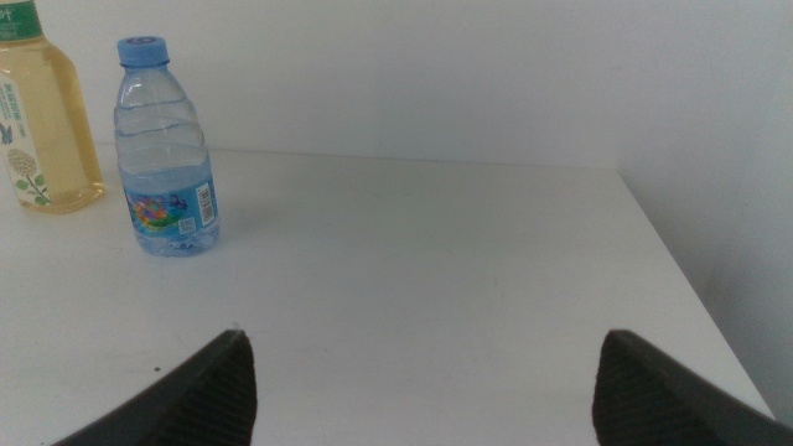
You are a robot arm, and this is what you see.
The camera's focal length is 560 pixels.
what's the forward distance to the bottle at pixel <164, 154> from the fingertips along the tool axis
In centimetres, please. 29.5 centimetres
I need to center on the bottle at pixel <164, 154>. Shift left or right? Left
